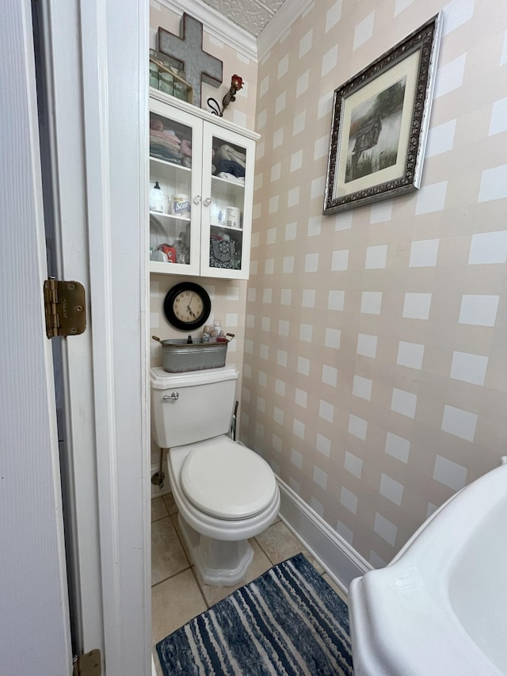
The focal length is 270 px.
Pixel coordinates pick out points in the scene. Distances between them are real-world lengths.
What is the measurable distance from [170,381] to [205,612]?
845 mm

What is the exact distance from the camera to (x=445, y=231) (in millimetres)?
752

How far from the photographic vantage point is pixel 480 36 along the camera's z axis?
2.18 feet

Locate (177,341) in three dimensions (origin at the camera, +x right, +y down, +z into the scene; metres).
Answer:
(-0.38, 0.02, 1.35)

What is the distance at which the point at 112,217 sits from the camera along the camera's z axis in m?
0.43

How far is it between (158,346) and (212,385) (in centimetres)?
35

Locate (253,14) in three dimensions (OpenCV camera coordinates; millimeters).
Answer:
(-2, -1493, 1229)

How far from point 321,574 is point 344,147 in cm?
168

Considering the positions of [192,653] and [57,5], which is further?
[192,653]

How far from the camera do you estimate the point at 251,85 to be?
1.42 meters

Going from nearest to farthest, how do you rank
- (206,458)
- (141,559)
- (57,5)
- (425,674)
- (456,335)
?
(425,674) → (57,5) → (141,559) → (456,335) → (206,458)

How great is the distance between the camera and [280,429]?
4.47 feet

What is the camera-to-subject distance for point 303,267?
3.90 ft

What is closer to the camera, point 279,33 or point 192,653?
point 192,653

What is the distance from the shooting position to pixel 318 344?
1132mm

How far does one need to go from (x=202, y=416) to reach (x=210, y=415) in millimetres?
41

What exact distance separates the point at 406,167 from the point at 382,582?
3.23 ft

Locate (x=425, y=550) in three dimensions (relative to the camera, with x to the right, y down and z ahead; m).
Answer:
(0.21, 0.26, 0.33)

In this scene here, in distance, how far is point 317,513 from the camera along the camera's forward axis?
1.16 meters

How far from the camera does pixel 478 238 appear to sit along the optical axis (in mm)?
694

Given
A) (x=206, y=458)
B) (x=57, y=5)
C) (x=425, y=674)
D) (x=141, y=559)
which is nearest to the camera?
(x=425, y=674)

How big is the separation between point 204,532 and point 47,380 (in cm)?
80

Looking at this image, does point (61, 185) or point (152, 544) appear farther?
point (152, 544)
